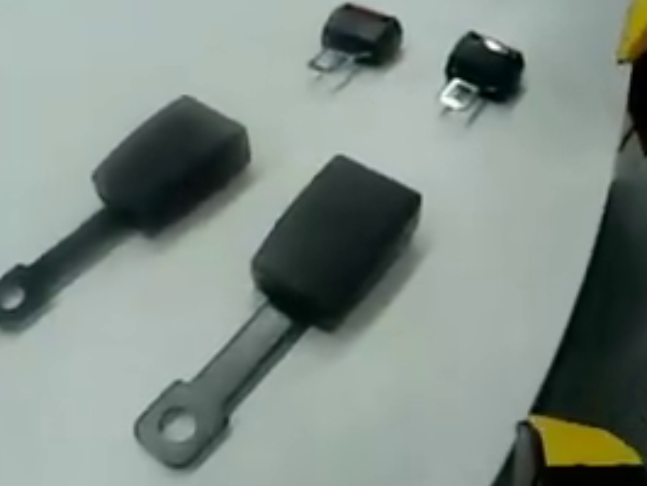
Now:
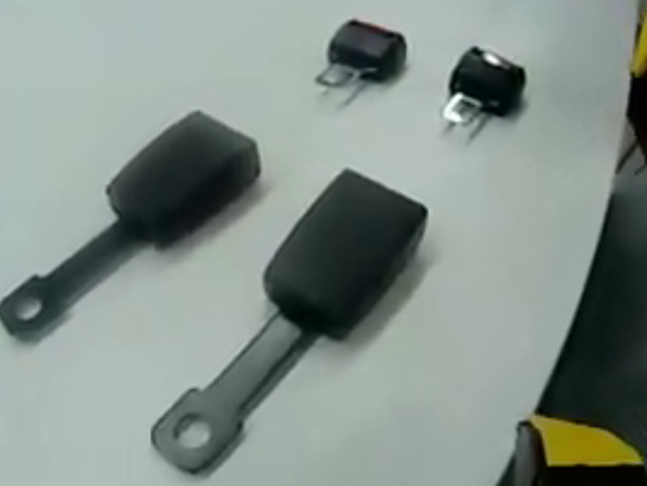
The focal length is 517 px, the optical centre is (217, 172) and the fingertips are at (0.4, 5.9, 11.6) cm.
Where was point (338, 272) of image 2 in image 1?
[328, 260]
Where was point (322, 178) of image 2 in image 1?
[313, 164]
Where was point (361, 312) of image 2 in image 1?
[352, 301]
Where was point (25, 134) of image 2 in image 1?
[14, 121]
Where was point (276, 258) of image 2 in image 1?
[264, 247]
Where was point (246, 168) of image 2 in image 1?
[236, 155]
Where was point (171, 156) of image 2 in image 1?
[158, 142]
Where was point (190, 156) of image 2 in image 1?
[179, 143]
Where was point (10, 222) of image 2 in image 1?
[0, 211]
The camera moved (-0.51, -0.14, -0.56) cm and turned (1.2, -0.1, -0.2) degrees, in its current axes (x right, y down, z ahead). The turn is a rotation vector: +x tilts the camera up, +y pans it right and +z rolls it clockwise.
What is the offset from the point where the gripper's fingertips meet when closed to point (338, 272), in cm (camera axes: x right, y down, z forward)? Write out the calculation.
Match in image 1: (328, 260)
Lens distortion: small
Corrected for the turn = (328, 260) rotated by (-1.2, 0.1, 0.2) degrees = (329, 272)
Parallax in x = 329 - 338 = -9 px, too small to triangulate
Depth by eye ~ 21.2 cm
Right of the camera ~ 5.1 cm
Down from the camera ~ 4.2 cm
From the fingertips = (right, down, depth) - fingertips = (5.1, 4.2, 21.2) - (0.4, 5.9, 11.6) = (4.7, -1.7, 9.6) cm
Is that point where the fingertips would close? no
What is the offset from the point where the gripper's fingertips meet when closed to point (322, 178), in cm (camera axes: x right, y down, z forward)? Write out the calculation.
Match in image 1: (313, 164)
Lens distortion: small
Corrected for the turn = (313, 164) rotated by (-1.2, 0.1, 0.2) degrees = (314, 175)
Parallax in x = 314 - 322 = -8 px, too small to triangulate
Depth by eye ~ 28.5 cm
Right of the camera = (x - centre x) * depth / focal length = (322 - 217) * 28.5 / 517 = 5.8 cm
Down from the camera = (y - centre y) * depth / focal length = (178 - 172) * 28.5 / 517 = 0.3 cm
From the fingertips = (right, down, depth) - fingertips = (5.8, 0.3, 28.5) - (0.4, 5.9, 11.6) = (5.4, -5.6, 16.9) cm
Is that point where the fingertips would close? no
